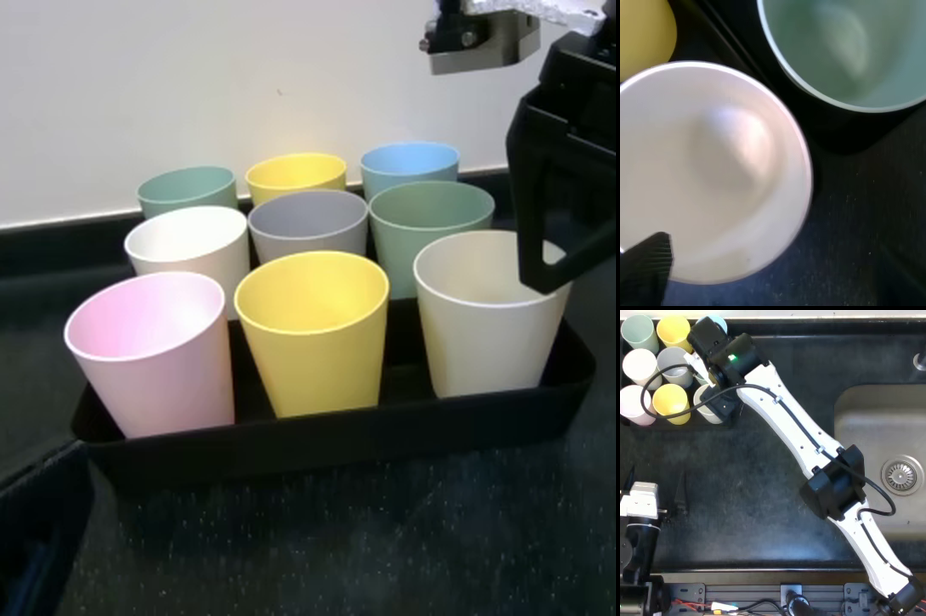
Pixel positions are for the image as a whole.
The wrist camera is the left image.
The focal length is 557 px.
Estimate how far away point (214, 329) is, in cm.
25.4
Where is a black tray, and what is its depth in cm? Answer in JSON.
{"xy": [337, 435], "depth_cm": 26.7}
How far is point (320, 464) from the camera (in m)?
0.281
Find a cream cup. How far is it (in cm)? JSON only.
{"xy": [483, 325], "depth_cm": 25.5}
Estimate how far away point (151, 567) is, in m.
0.250
